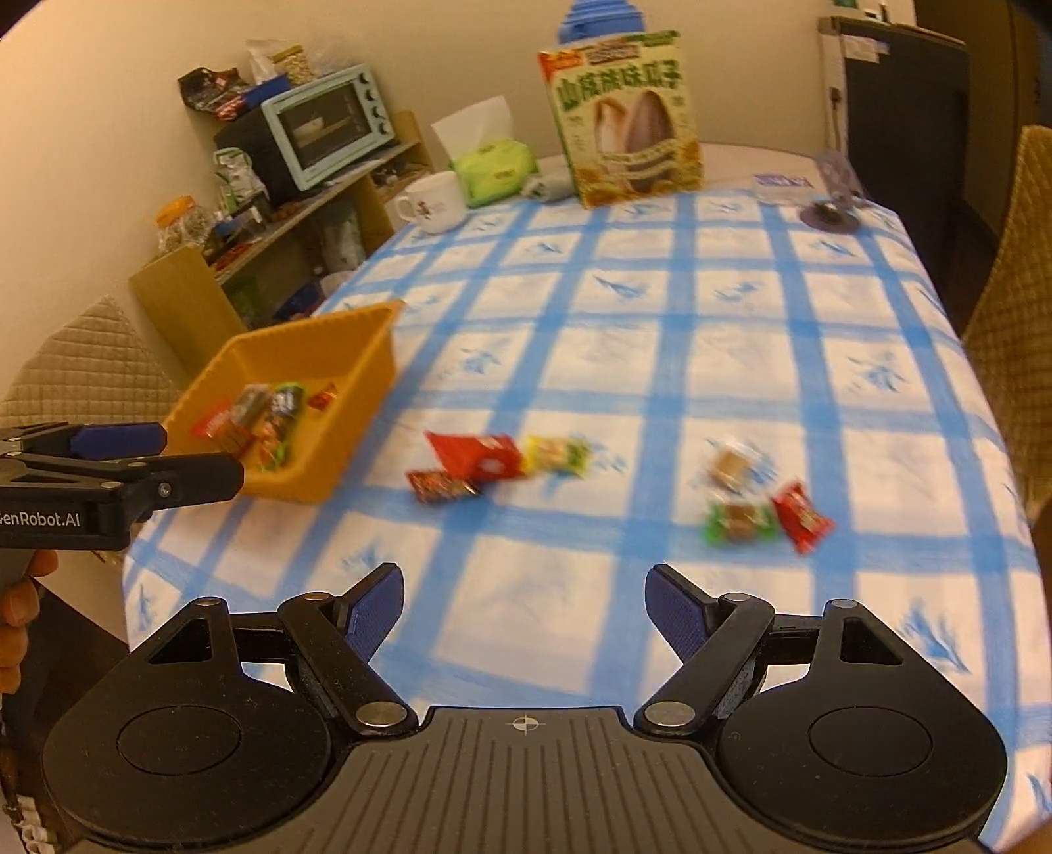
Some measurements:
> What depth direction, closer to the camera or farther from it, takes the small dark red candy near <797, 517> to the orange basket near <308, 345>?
Farther
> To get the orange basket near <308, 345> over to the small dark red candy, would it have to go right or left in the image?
Right
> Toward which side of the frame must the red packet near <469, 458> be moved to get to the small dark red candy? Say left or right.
Right
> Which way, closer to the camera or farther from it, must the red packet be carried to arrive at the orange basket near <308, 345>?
Farther
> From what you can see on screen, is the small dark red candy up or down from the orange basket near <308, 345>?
Down
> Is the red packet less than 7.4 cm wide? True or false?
True
